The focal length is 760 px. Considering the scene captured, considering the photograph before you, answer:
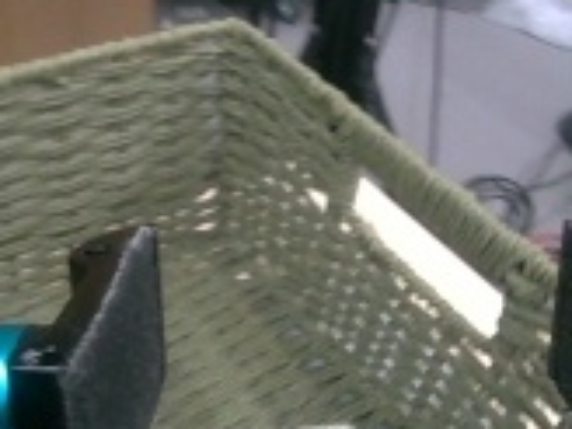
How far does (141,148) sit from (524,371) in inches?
7.27

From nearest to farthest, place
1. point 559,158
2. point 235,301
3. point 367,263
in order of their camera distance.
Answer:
point 367,263 < point 235,301 < point 559,158

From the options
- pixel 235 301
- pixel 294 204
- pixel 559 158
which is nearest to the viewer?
pixel 294 204

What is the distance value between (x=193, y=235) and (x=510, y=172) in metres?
1.392

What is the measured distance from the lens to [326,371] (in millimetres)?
325

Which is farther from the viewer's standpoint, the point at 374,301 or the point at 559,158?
the point at 559,158

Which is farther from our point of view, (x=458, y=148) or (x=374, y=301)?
(x=458, y=148)

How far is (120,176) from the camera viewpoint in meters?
0.333

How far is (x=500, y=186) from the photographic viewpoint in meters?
1.609

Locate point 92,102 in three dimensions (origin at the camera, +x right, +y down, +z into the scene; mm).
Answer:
(-78, -44, 306)

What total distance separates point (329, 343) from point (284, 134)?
9.3 centimetres

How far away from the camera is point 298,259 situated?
33.5 centimetres

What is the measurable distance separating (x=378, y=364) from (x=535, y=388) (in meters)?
0.082

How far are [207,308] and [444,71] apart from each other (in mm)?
1742

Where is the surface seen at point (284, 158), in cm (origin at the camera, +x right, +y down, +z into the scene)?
(-0.1, -2.3, 32.0)

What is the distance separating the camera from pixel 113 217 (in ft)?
1.128

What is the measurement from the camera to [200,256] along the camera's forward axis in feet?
1.221

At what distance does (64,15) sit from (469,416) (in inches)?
63.60

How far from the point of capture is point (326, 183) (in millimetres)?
302

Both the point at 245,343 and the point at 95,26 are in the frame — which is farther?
the point at 95,26

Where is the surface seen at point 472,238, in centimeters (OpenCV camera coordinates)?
(5.8, 0.8, 23.7)

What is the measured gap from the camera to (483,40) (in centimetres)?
213.4

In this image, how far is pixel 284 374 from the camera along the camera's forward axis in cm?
32.3
